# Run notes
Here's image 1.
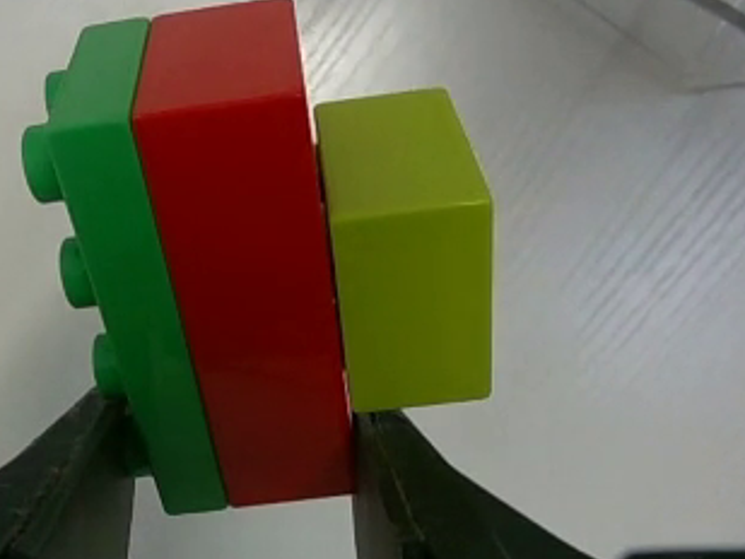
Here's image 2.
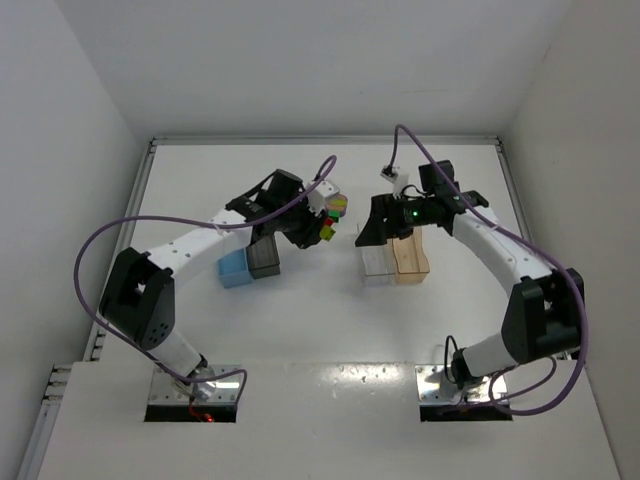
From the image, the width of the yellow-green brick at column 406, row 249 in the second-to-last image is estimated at 1.9 cm.
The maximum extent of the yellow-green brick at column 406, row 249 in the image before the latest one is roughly 4.2 cm.
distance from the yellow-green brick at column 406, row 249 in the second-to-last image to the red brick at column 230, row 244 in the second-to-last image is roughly 2.1 cm
